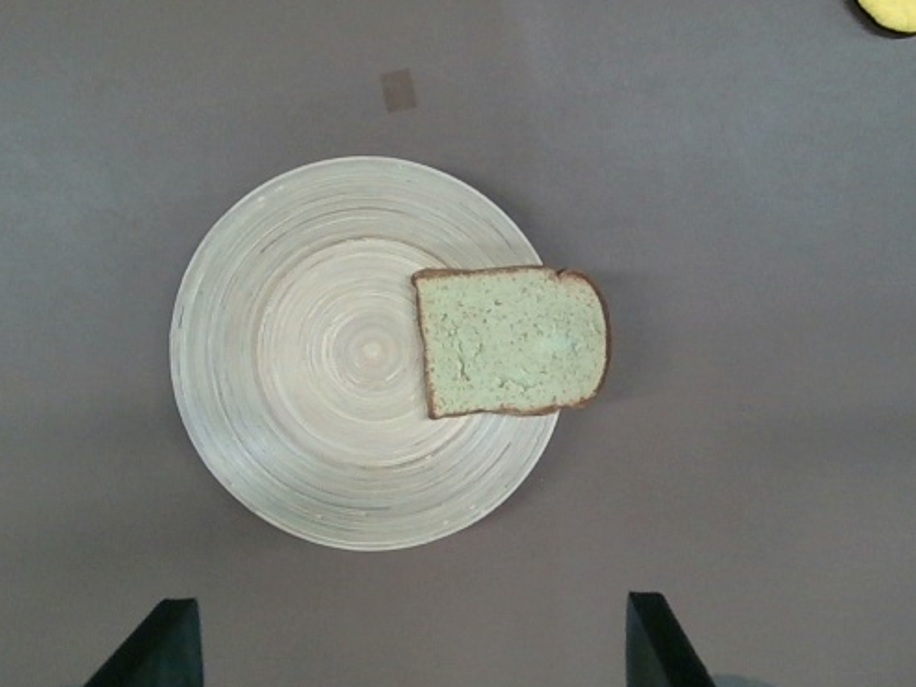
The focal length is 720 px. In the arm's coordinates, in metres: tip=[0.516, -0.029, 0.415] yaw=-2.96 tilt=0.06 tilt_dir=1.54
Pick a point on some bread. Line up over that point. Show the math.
Bread: at (511, 342)
Where the gripper would land: (455, 345)
Offset right in the image ≈ 0.041 m
Offset up in the image ≈ 0.004 m
Image right, in the arm's axes = (cos(yaw), sin(yaw)) = (cos(-2.96), sin(-2.96)) = (-0.984, -0.181)
Image up, in the arm's axes = (-sin(yaw), cos(yaw)) = (0.181, -0.984)
Move = offset right * image right + offset up * image up = 0.041 * (-0.984, -0.181) + 0.004 * (0.181, -0.984) = (-0.040, -0.011) m
Goal = tip + move = (0.516, -0.029) + (-0.040, -0.011) = (0.476, -0.040) m
Distance to move = sqrt((-0.040)^2 + (-0.011)^2) = 0.041 m
Already lined up (within 0.02 m)? 0.041 >= 0.02, so no
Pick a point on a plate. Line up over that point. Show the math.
Plate: at (300, 366)
Where the gripper would land: (455, 345)
Offset right in the image ≈ -0.125 m
Offset up in the image ≈ -0.019 m
Image right, in the arm's axes = (cos(yaw), sin(yaw)) = (cos(-2.96), sin(-2.96)) = (-0.984, -0.181)
Image up, in the arm's axes = (-sin(yaw), cos(yaw)) = (0.181, -0.984)
Move = offset right * image right + offset up * image up = -0.125 * (-0.984, -0.181) + (-0.019) * (0.181, -0.984) = (0.120, 0.041) m
Goal = tip + move = (0.516, -0.029) + (0.120, 0.041) = (0.636, 0.012) m
Distance to move = sqrt(0.120^2 + 0.041^2) = 0.127 m
Already lined up (within 0.02 m)? 0.127 >= 0.02, so no
